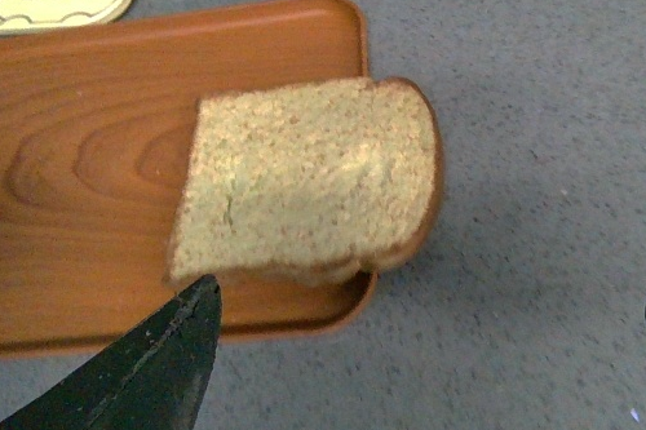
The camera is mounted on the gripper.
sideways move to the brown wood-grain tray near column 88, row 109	left by 210 millimeters
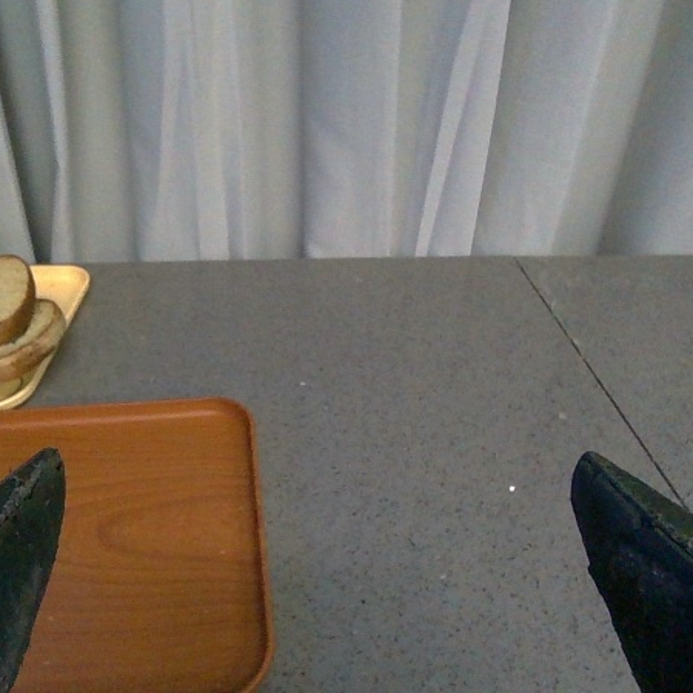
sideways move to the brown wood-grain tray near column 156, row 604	left by 71 millimeters
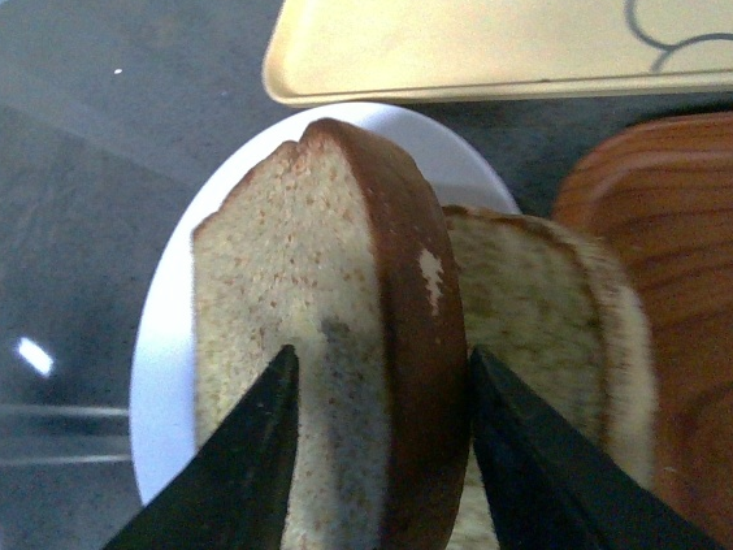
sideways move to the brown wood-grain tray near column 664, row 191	right by 90 millimeters
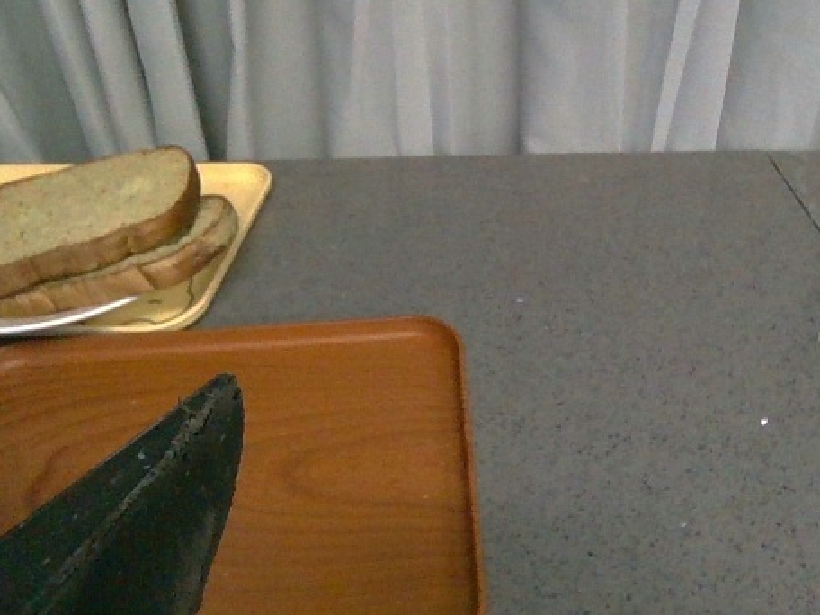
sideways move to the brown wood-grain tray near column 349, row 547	left by 71 millimeters
